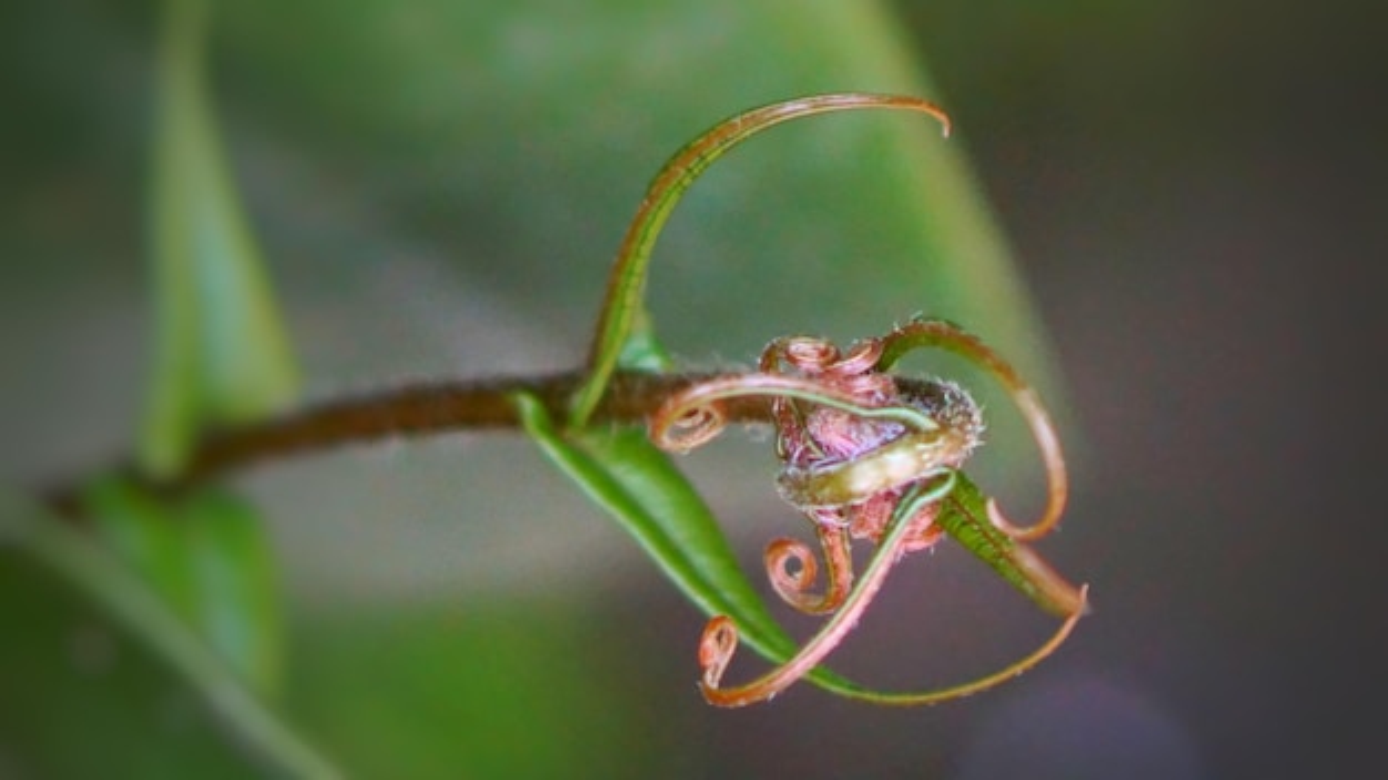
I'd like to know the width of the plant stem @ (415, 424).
0.003 metres
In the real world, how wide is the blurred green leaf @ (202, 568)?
0.009 metres
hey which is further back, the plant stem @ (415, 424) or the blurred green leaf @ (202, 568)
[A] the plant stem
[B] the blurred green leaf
B
